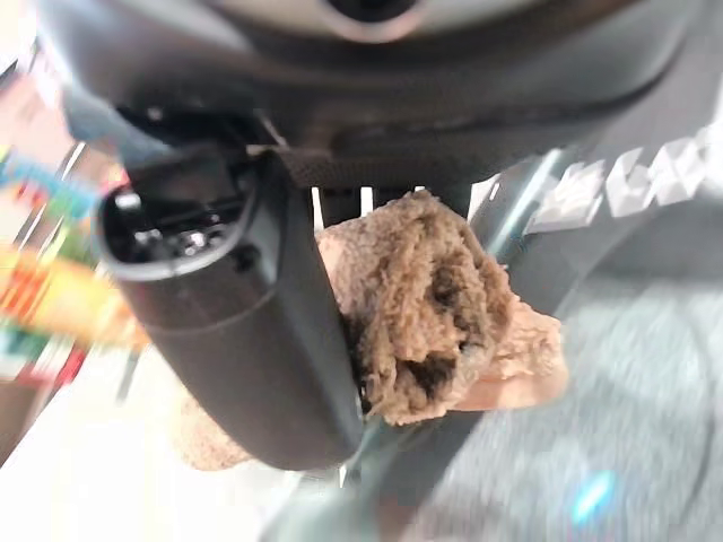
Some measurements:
The nearer to the camera, of the point at (x=167, y=425) and the point at (x=259, y=207), is the point at (x=259, y=207).
The nearer to the camera, of the point at (x=272, y=347) and the point at (x=389, y=72), is the point at (x=389, y=72).
The nearer to the camera, of the point at (x=25, y=277) and the point at (x=555, y=154), is the point at (x=555, y=154).
Measured point to point, the point at (x=555, y=154) and the point at (x=25, y=277) are 465 millimeters apart.
The camera depth at the point at (x=226, y=316) is 61 millimeters.
Between the point at (x=272, y=347) and the point at (x=226, y=316), the distance is 11 millimeters.
